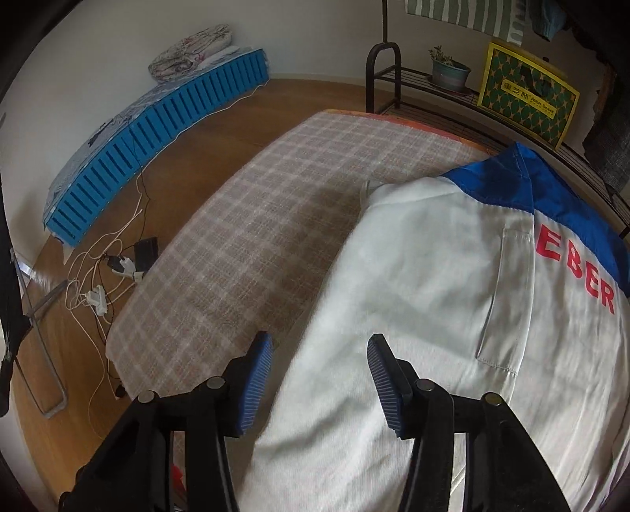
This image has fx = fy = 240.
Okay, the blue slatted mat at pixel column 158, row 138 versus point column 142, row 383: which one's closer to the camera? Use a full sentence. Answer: Between the blue slatted mat at pixel column 158, row 138 and point column 142, row 383, the one closer to the camera is point column 142, row 383.
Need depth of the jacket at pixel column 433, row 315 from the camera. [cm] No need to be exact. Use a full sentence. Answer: In camera coordinates, the jacket at pixel column 433, row 315 has a depth of 19 cm.
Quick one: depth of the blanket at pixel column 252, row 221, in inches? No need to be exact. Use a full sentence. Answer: Measured from the camera, the blanket at pixel column 252, row 221 is 12 in away.
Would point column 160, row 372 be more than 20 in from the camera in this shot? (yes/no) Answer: No
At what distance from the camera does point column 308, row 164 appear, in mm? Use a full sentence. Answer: In this image, the depth of point column 308, row 164 is roughly 335 mm.
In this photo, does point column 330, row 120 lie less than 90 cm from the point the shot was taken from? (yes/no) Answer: Yes
